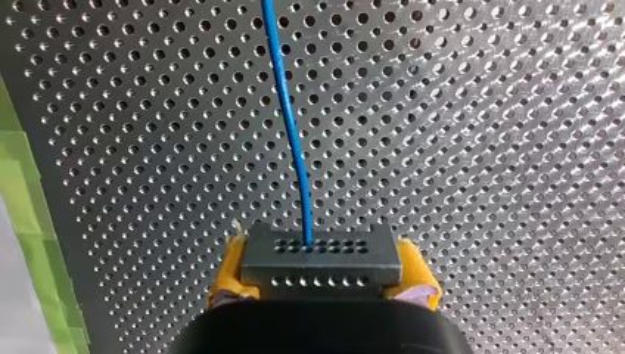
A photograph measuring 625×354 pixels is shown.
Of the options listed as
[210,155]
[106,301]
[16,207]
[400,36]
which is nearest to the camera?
[400,36]

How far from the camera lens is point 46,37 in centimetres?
34.8

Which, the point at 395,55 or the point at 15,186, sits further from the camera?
the point at 15,186

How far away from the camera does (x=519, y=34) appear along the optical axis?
1.111 ft

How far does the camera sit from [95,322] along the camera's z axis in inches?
19.52

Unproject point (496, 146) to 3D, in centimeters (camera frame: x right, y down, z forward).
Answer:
(15.6, -3.7, 38.3)

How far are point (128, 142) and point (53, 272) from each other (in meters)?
0.182

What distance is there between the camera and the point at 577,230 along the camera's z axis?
422 mm

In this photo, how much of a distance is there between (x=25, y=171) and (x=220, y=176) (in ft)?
0.583

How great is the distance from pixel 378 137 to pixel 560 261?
229 mm

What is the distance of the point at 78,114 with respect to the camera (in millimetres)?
378

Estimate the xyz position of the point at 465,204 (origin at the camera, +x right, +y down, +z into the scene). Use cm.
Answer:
(14.0, 1.4, 41.2)

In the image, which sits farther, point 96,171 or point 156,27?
point 96,171

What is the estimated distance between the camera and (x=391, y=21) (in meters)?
0.339

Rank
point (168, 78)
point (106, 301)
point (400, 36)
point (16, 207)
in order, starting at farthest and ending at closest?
point (106, 301)
point (16, 207)
point (168, 78)
point (400, 36)

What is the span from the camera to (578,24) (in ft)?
1.095

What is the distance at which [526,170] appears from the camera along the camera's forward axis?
0.394 m

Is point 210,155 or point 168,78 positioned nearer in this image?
point 168,78

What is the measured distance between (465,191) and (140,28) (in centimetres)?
30.5

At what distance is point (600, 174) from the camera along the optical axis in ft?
1.290

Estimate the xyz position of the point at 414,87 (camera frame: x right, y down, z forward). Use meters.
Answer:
(0.082, -0.082, 0.360)

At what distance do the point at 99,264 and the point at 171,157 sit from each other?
0.504 ft

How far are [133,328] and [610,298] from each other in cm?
51.3
